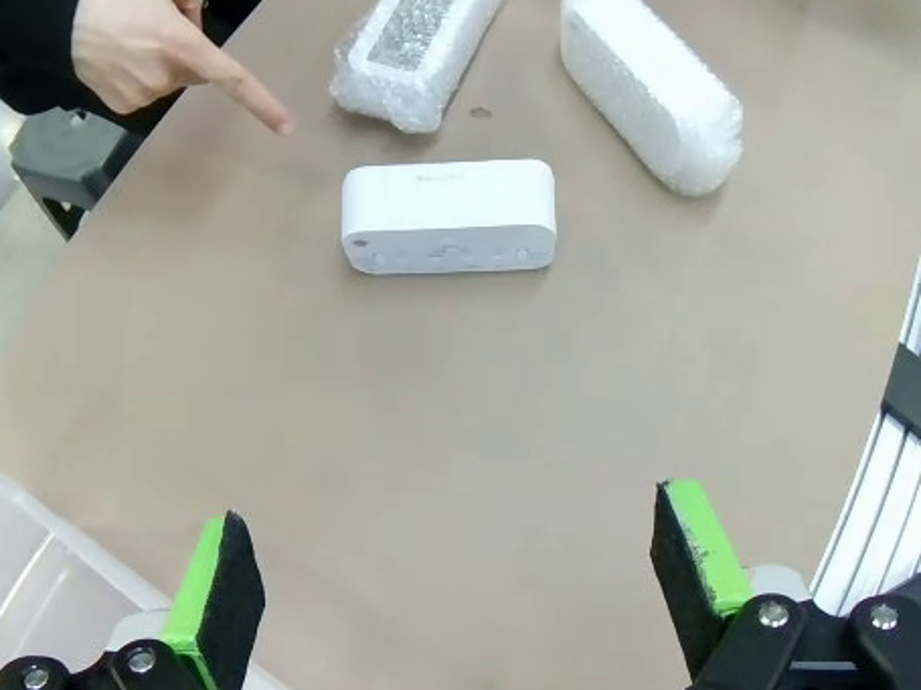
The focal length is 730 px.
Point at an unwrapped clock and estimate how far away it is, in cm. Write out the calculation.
Location: (446, 215)
Opposite edges: (342, 222), (554, 214)
Apparent size = sqrt((554 - 342)**2 + (222 - 214)**2) = 212 px
Actual size ~ 12.9 cm
Depth = focal length * actual size / apparent size = 730 * 12.9 / 212 = 44.4 cm
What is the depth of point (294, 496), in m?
0.455
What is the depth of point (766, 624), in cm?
9.4
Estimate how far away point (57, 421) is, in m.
0.490
